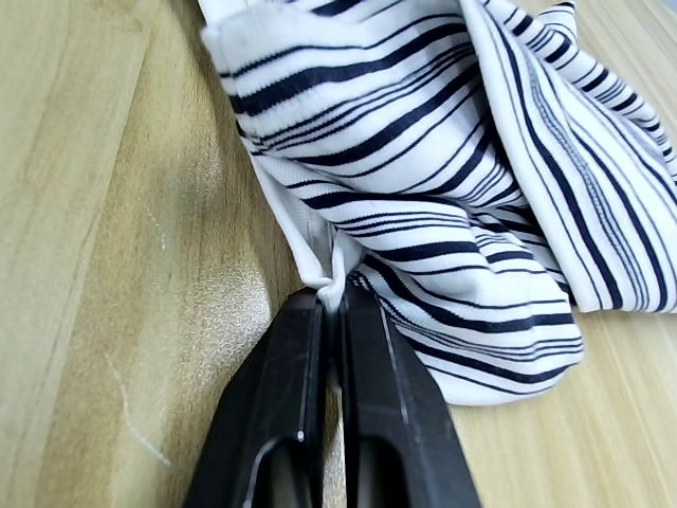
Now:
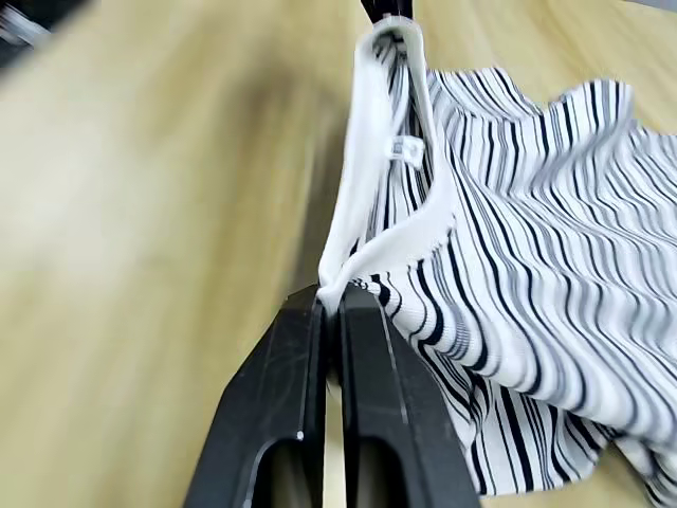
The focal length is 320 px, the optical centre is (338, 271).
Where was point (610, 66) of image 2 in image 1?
out of view
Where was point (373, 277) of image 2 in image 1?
moved
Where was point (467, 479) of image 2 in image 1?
on the gripper
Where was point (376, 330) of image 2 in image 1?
on the gripper
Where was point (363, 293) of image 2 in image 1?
on the gripper
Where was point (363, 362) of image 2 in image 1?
on the gripper
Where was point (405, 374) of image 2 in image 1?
on the gripper
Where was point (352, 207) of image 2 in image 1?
moved
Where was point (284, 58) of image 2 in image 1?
out of view
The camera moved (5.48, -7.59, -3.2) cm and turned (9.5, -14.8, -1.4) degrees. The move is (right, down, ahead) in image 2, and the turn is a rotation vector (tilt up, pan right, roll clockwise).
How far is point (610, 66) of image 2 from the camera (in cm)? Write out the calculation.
Match in image 1: out of view, so can't triangulate
Depth ≈ 40.7 cm
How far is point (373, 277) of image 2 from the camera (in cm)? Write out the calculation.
Match in image 1: it moved, so can't triangulate
Depth ≈ 11.6 cm
